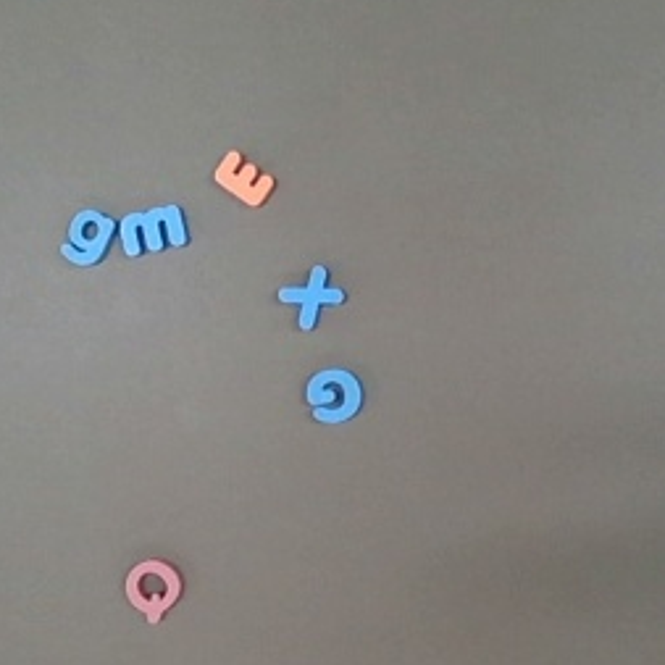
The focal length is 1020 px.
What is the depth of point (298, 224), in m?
0.600
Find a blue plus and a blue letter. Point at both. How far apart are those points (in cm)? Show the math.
Blue plus: pixel (311, 293), depth ≈ 59.9 cm
Blue letter: pixel (159, 227), depth ≈ 59.8 cm
Gap in the image plane ≈ 9.7 cm
Depth gap = 59.9 - 59.8 = 0.1 cm
Total distance = sqrt(gap in the image plane^2 + depth gap^2) = sqrt(9.7^2 + 0.1^2) = 9.7 cm
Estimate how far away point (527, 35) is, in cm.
58.7
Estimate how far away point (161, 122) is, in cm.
59.6
